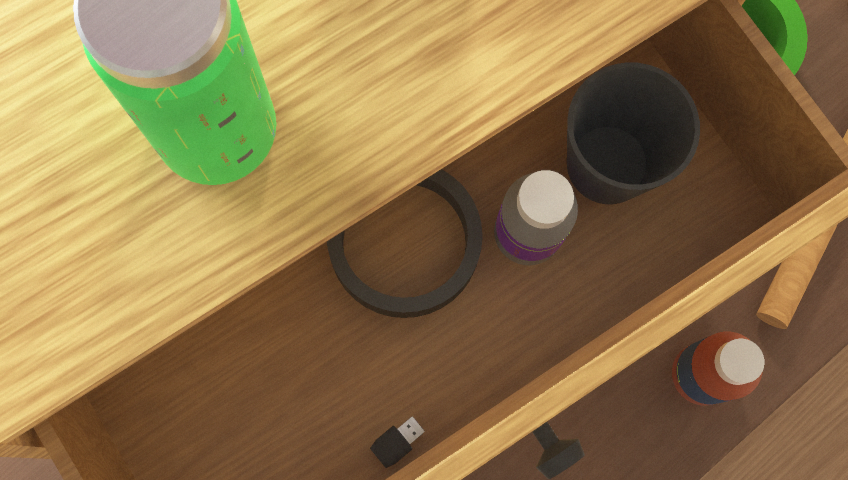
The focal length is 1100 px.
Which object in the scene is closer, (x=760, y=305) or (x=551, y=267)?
(x=551, y=267)

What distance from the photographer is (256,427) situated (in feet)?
2.165

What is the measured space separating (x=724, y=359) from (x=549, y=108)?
20.7 centimetres

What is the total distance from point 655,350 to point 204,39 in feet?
1.750

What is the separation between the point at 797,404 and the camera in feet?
4.916

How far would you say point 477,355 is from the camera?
0.671 metres

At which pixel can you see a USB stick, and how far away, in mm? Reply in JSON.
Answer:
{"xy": [396, 442], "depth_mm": 650}

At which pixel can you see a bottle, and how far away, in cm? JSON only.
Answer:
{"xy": [718, 369], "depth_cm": 74.5}

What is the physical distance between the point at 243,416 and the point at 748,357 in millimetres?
337

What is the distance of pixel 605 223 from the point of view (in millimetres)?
690

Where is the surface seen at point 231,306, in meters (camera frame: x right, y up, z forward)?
(-0.118, -0.041, 0.675)

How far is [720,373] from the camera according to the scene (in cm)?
74.5

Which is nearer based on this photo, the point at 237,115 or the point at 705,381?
the point at 237,115

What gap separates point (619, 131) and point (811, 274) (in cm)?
23.5

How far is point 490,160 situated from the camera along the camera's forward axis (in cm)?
69.7

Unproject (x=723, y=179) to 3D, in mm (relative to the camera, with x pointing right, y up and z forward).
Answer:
(190, 38, 698)

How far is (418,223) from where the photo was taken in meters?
0.688

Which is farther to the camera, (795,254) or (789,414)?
(789,414)

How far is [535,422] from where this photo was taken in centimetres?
53.0
